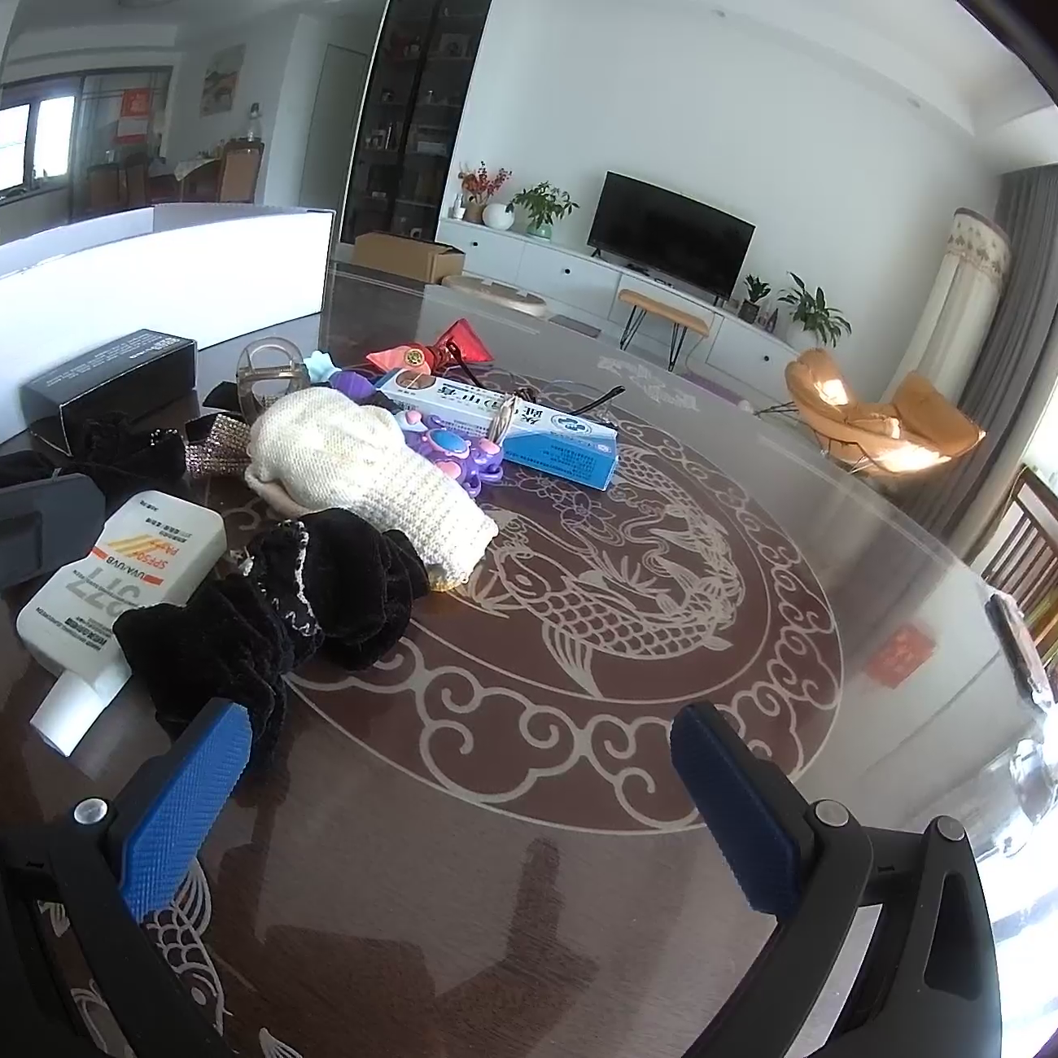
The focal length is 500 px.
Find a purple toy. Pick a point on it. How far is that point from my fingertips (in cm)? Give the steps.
Where the fingertips would meet: pixel (461, 698), depth ≈ 12.9 cm
Purple toy: pixel (473, 465), depth ≈ 24.3 cm
Ahead = object depth - fingertip depth = 24.3 - 12.9 = 11.4 cm
Right of the fingertips ≈ 0.7 cm
Down from the fingertips ≈ -8.3 cm
Total distance = √(ahead² + right² + down²) = √(11.4² + 0.7² + (-8.3)²) = 14.1 cm
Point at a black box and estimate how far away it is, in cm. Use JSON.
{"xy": [138, 373], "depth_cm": 22.8}
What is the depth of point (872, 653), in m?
0.22
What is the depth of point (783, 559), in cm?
27.3
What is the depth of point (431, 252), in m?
2.47
